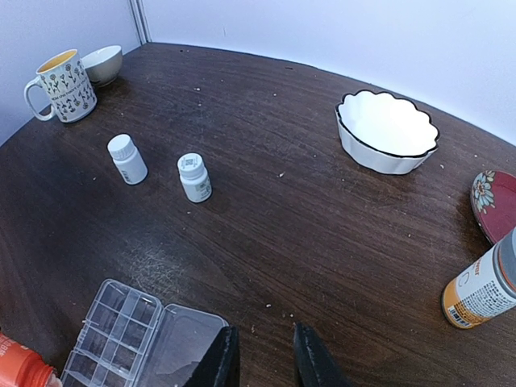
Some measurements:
Tell me how far the end effector's fingertips are from the red patterned plate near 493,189. (Unit: m) Just the number.
0.369
How far are the tips of the gripper jaws from the small bowl near 388,136, in m? Just the number.
0.332
